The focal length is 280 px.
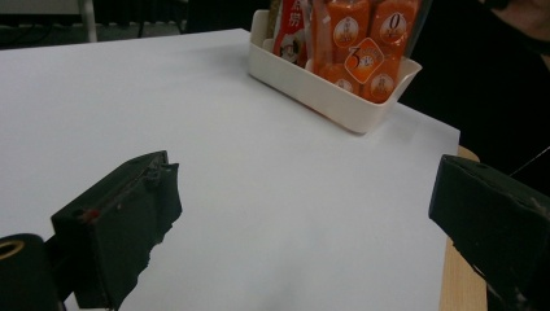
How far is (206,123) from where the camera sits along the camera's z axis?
0.310 m

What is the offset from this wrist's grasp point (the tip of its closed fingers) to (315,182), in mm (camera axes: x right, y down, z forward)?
(31, 19, 167)

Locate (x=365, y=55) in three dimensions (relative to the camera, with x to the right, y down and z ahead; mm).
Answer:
(114, -128, 355)

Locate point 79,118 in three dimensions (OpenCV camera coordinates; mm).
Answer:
(-183, -35, 262)

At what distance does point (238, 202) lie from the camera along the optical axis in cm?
23.2

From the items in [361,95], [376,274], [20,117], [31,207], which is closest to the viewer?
[31,207]

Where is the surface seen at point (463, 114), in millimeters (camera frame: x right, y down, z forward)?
(419, -92, 621)

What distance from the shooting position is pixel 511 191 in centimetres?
6.5

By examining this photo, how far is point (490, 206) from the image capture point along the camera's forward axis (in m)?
0.068

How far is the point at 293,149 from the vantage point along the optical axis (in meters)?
0.316

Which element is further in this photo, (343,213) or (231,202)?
(343,213)

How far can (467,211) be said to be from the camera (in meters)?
0.074

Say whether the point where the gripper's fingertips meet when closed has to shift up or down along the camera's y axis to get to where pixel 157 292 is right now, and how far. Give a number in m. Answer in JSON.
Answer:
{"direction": "down", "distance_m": 0.071}

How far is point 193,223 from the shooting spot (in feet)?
0.673

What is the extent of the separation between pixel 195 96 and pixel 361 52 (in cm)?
21.6

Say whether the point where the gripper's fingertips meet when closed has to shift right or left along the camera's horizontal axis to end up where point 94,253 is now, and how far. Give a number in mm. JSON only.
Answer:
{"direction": "left", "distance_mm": 46}

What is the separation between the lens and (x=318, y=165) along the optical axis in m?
0.305

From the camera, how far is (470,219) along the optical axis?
7.3 cm

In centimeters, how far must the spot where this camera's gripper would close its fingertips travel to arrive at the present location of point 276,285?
10.6

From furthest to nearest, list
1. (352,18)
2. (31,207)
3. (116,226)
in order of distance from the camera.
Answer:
(352,18), (31,207), (116,226)

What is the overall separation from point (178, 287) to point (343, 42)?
1.064 feet

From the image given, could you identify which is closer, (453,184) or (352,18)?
(453,184)

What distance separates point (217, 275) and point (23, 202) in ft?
0.443

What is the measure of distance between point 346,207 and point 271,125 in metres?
0.139

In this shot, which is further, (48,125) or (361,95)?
(361,95)

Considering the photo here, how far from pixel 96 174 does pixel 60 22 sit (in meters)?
2.154

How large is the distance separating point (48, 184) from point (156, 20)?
2664mm
